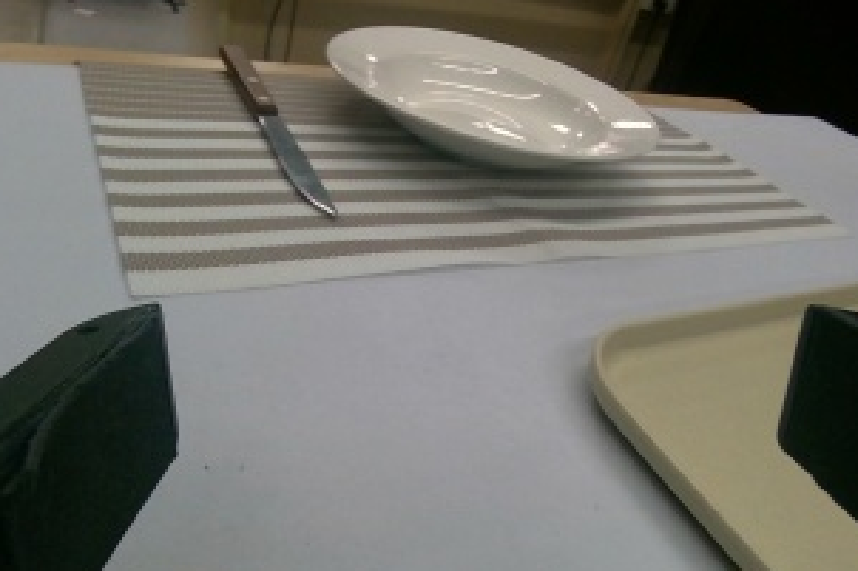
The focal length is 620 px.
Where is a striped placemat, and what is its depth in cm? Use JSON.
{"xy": [217, 228], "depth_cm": 25.4}
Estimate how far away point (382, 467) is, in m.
0.177
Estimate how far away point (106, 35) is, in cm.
234.1
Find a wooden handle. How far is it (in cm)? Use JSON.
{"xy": [242, 69], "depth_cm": 38.7}
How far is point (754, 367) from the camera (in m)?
0.254
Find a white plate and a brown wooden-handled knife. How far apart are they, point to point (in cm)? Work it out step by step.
White plate: at (501, 106), depth ≈ 43.6 cm
Brown wooden-handled knife: at (294, 160), depth ≈ 31.2 cm
Gap across the image ≈ 14.1 cm
Depth gap = 43.6 − 31.2 = 12.4 cm
Straight-line distance = √(gap across the image² + depth gap²) = √(14.1² + 12.4²) = 18.8 cm
